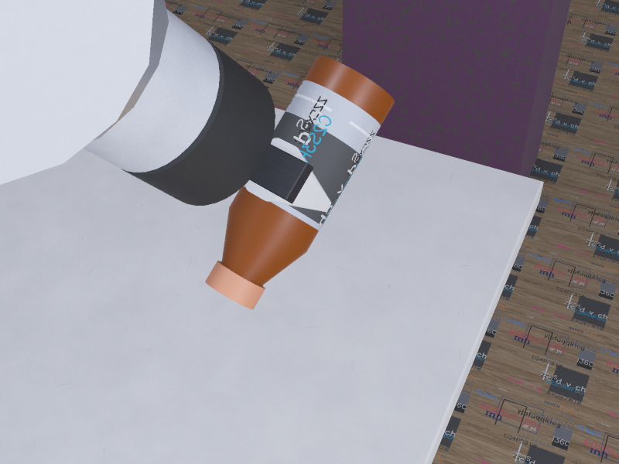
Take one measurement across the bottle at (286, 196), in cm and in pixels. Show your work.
Physical size ~ 13.4 cm
Endpoints: (228, 297), (359, 73)
Size in the image = sqrt((359 - 228)**2 + (297 - 73)**2) = 259 px
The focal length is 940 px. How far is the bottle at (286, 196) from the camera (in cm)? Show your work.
Distance = focal length * physical size / size in the image = 940 * 13.4 / 259 = 48.6 cm
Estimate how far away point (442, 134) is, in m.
2.016
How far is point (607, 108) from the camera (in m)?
2.369
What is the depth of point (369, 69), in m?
1.984
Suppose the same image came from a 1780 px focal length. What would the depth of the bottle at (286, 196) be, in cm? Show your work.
Distance = focal length * physical size / size in the image = 1780 * 13.4 / 259 = 92.1 cm
